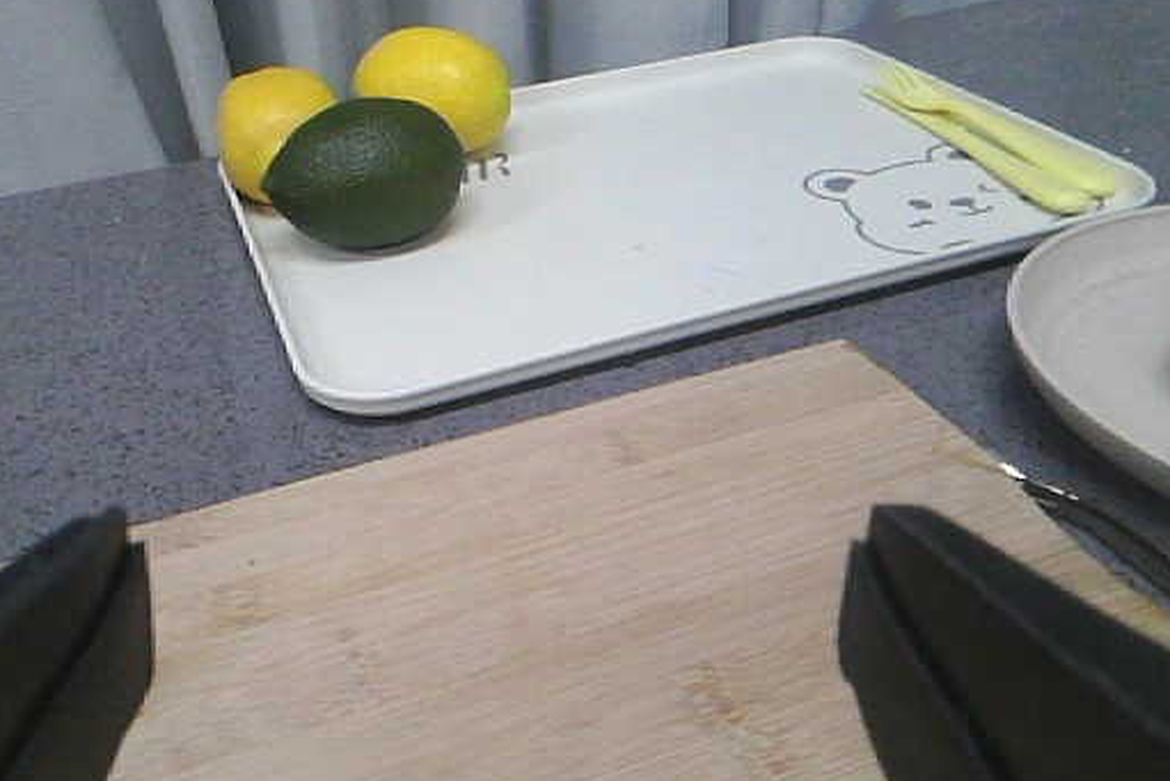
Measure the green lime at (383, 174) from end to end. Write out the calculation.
Physical size ≈ 8.2 cm
Opposite edges: (266, 174), (461, 174)
Size in the image = 461 - 266 = 195 px
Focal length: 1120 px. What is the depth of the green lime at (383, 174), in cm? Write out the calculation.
Depth = focal length × physical size / size in the image = 1120 × 8.2 / 195 = 47.1 cm
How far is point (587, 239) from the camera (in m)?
0.498
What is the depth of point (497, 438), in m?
0.357
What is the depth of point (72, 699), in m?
0.090
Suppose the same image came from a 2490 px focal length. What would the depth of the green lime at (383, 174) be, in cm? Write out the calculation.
Depth = focal length × physical size / size in the image = 2490 × 8.2 / 195 = 104.7 cm
